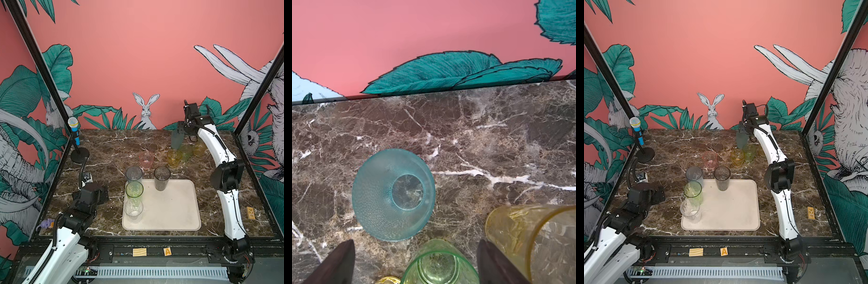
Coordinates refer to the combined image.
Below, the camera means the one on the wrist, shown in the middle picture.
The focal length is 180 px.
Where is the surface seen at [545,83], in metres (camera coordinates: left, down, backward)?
(-0.181, -0.089, -0.317)

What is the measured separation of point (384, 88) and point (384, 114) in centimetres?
4.8

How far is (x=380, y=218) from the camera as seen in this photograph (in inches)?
6.17

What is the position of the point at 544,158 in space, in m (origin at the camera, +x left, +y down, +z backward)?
(-0.166, 0.024, -0.288)

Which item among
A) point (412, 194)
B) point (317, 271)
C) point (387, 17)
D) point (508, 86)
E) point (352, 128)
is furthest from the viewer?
point (508, 86)

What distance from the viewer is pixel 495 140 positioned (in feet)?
0.960

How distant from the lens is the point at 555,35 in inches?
9.96

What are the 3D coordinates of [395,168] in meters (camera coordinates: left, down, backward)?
(0.039, 0.025, -0.171)

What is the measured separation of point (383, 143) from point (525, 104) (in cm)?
24.1

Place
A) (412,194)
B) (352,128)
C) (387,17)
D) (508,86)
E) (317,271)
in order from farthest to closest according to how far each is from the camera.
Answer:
(508,86) → (352,128) → (412,194) → (387,17) → (317,271)

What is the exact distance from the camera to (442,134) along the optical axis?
0.293 metres

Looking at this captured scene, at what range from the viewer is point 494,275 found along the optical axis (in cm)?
7.1

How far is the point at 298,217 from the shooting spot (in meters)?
0.254

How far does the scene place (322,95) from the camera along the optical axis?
12.01 inches

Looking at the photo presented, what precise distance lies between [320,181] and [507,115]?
32.3 cm

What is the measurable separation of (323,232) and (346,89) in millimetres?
227

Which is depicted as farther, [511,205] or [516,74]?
[516,74]

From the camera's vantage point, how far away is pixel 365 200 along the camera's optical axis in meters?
0.160

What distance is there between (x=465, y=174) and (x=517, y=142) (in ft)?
0.313

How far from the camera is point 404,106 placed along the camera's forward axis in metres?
0.302

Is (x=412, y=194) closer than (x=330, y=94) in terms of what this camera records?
Yes

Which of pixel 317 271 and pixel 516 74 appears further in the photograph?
pixel 516 74

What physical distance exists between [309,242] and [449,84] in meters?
0.336
